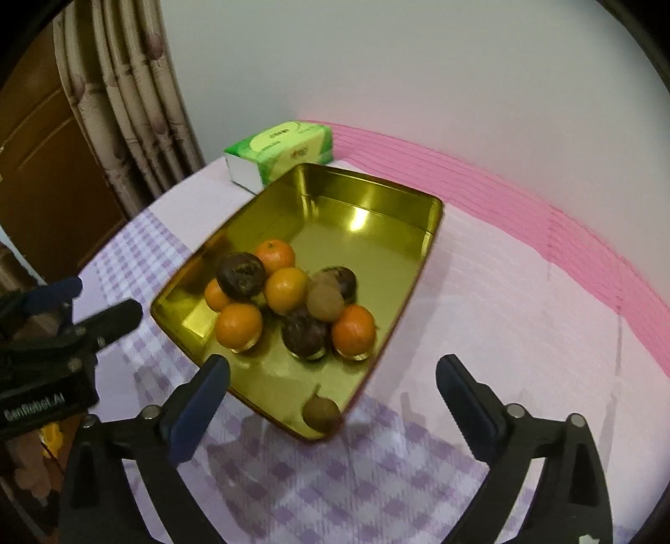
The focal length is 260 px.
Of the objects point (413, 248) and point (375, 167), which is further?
point (375, 167)

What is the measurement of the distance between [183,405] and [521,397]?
0.762 ft

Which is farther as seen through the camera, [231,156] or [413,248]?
[231,156]

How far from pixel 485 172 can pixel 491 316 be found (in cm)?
27.4

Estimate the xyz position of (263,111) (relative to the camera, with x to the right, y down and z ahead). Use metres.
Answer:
(-0.191, -0.470, 0.570)

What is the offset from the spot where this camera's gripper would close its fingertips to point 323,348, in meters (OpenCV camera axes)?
(-0.009, 0.010, 0.053)

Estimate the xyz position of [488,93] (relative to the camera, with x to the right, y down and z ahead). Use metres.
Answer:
(0.231, -0.284, 0.253)

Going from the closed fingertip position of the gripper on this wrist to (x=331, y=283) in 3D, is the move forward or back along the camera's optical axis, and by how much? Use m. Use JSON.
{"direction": "forward", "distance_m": 0.049}

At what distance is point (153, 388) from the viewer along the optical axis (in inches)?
7.18

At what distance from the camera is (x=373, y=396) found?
176mm

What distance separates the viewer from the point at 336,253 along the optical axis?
0.845 ft

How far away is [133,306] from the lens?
0.115m

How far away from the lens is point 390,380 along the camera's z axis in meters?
0.183

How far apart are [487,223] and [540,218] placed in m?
0.110

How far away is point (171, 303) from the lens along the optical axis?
199 mm

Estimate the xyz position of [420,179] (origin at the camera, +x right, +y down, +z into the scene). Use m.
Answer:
(0.125, -0.150, 0.337)

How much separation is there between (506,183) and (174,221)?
514 millimetres

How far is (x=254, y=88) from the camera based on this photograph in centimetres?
51.7

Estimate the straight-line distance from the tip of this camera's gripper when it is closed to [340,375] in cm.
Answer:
6.7

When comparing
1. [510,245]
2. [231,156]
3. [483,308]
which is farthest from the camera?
[231,156]

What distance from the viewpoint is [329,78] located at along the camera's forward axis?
1.305 feet

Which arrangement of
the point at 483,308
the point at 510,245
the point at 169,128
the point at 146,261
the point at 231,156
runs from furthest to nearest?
the point at 169,128 → the point at 231,156 → the point at 146,261 → the point at 510,245 → the point at 483,308

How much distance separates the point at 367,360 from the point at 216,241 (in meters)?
0.172

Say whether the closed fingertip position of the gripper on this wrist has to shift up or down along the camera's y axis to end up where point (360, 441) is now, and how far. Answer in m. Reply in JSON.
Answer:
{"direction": "down", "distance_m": 0.074}

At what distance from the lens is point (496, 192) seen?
31.4cm
